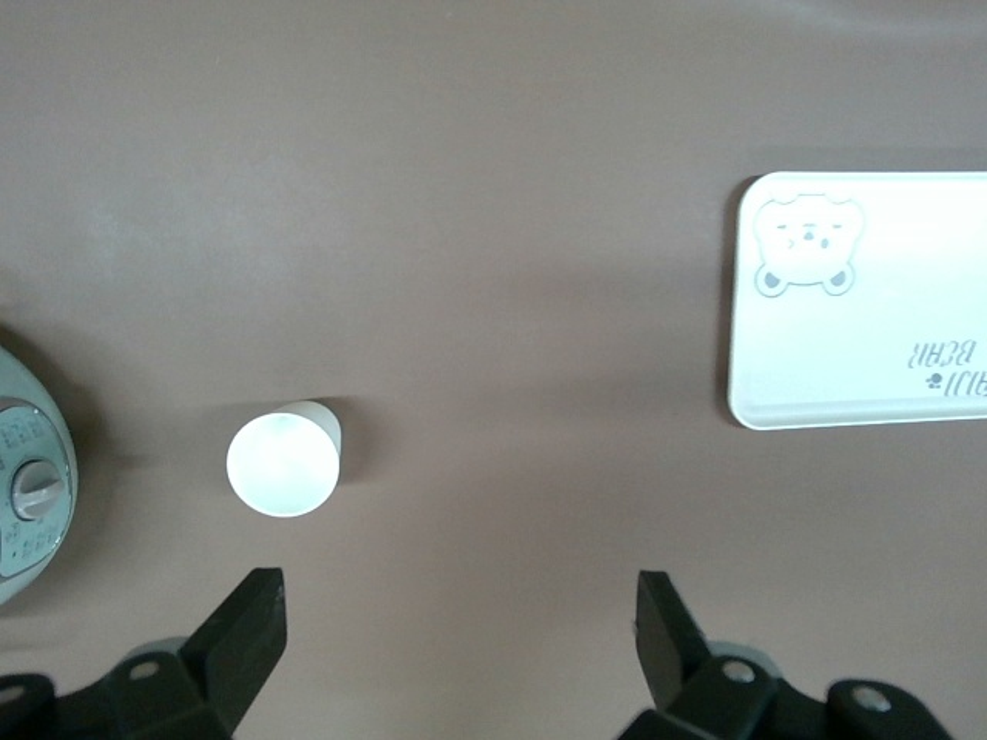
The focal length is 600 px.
Should the TCP slide left or right to align with the cup?
=> Left, that's it.
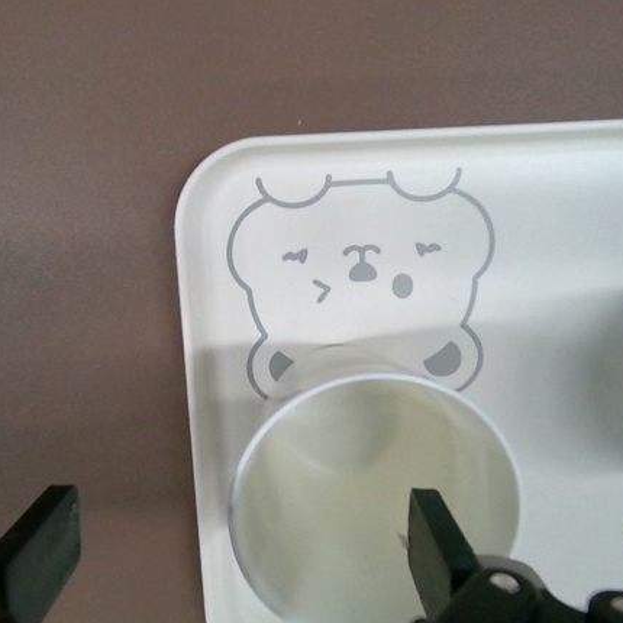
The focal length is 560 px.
Should the TCP slide left or right to align with the cup at pixel (358, 431)?
=> Right, that's it.
